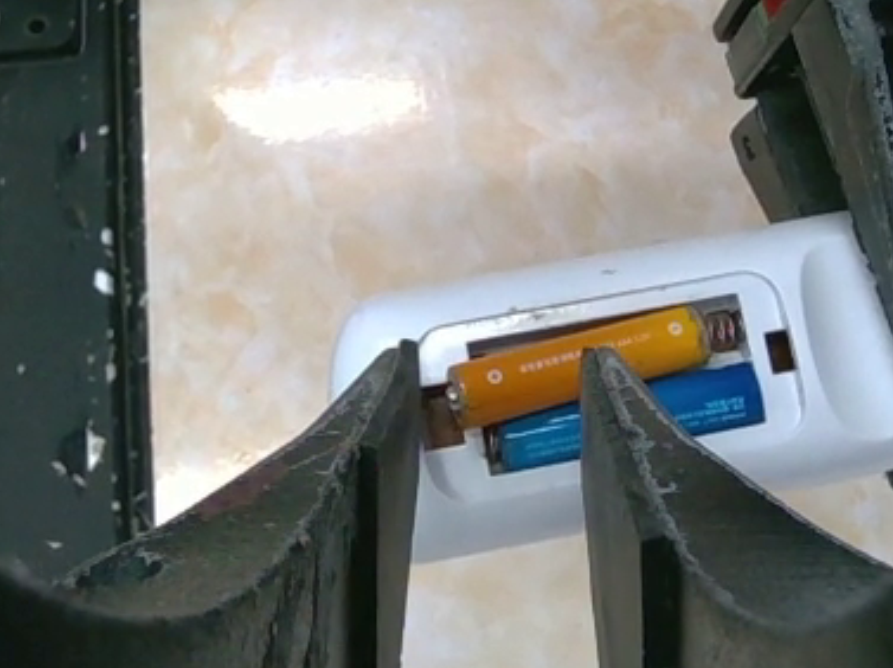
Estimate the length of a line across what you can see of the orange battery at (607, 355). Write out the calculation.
True size ≈ 4.9 cm
Opposite edges: (448, 400), (738, 319)
Size in pixels = √((738 - 448)² + (400 - 319)²) = 301 px
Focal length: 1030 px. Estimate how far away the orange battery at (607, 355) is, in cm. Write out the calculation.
Distance = focal length · true size / size in pixels = 1030 · 4.9 / 301 = 16.8 cm
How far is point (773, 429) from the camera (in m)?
0.164
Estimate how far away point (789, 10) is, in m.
0.173
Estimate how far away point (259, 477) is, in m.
0.097
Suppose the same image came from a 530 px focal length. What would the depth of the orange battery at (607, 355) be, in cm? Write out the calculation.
Distance = focal length · true size / size in pixels = 530 · 4.9 / 301 = 8.6 cm
